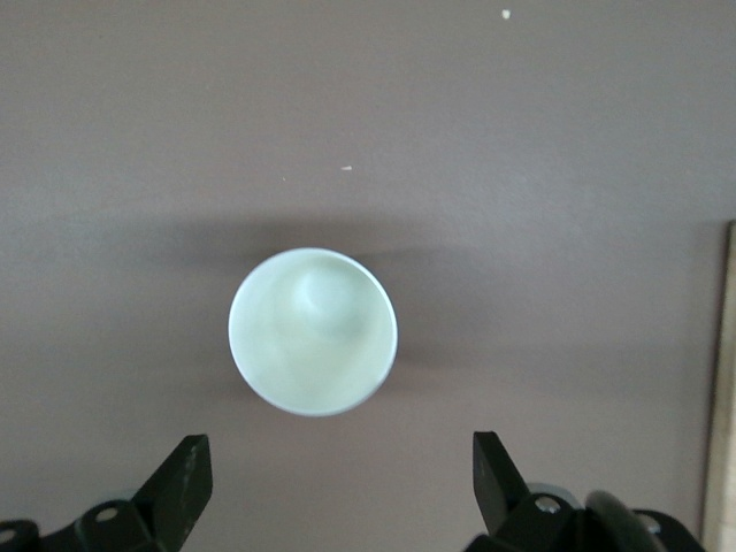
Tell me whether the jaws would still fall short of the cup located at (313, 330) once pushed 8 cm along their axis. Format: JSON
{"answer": true}
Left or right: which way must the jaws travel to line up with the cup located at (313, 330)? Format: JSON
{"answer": "left"}
